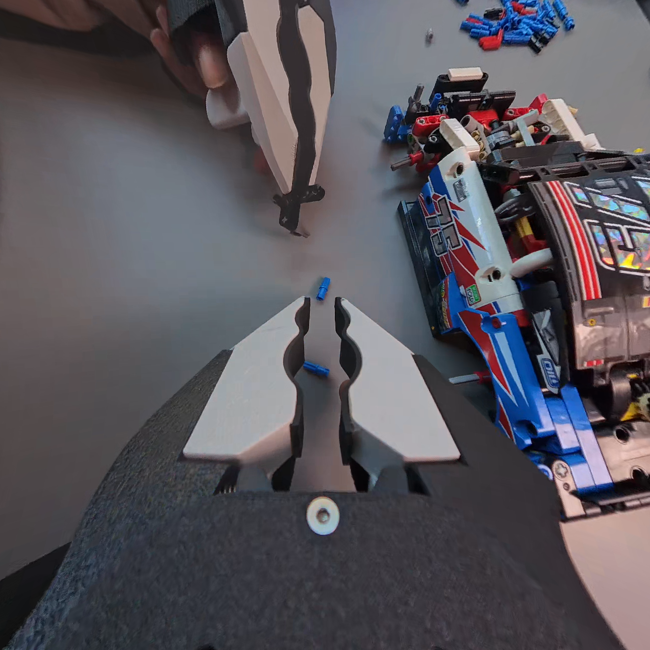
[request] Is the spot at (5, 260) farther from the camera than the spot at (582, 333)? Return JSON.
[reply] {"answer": true}
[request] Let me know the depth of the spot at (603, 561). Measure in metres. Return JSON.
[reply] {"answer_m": 0.147}
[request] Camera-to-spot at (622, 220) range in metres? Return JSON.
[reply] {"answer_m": 0.117}
